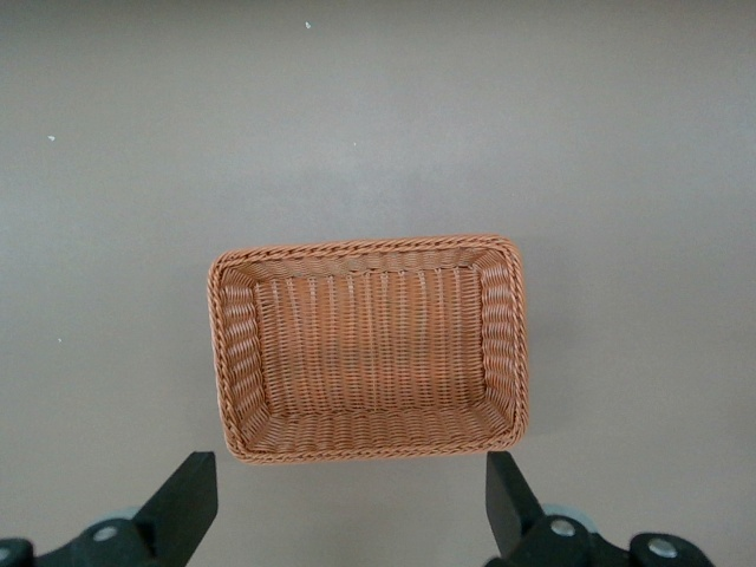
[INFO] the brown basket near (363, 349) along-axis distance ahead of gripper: 391 mm
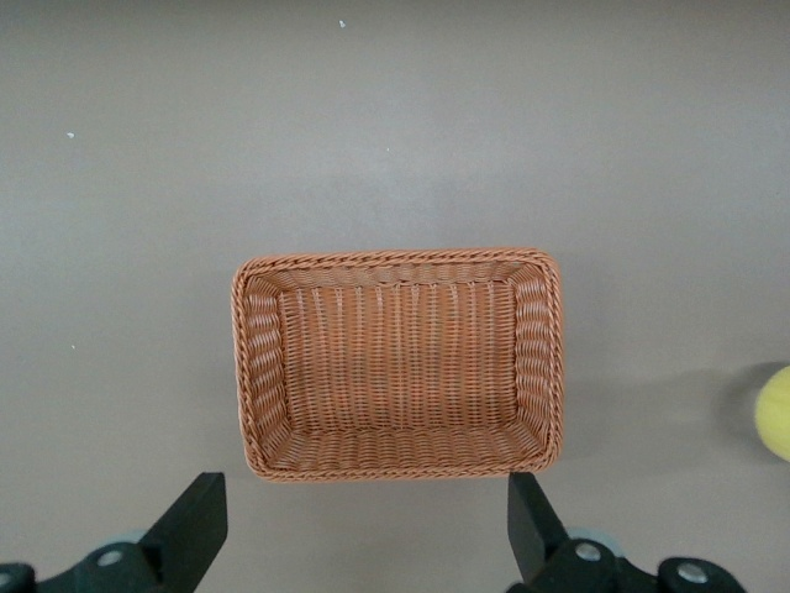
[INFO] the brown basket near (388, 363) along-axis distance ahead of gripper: 392 mm
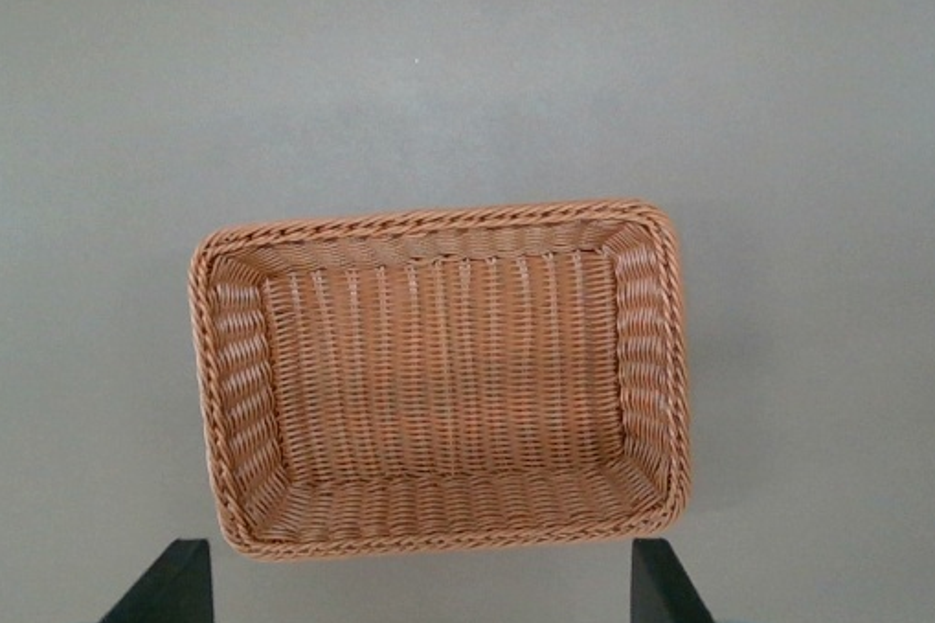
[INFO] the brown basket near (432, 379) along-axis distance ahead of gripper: 392 mm
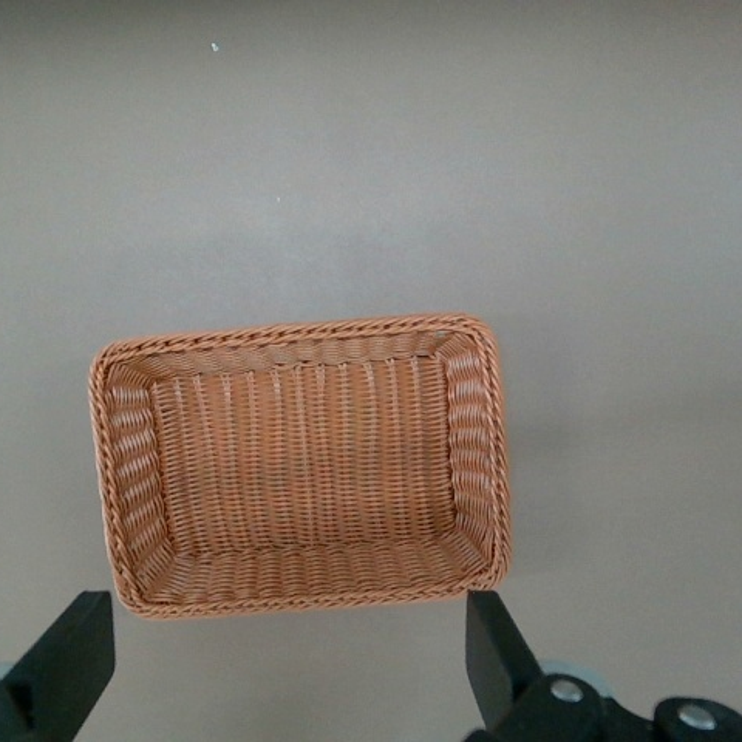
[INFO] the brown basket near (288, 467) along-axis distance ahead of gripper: 392 mm
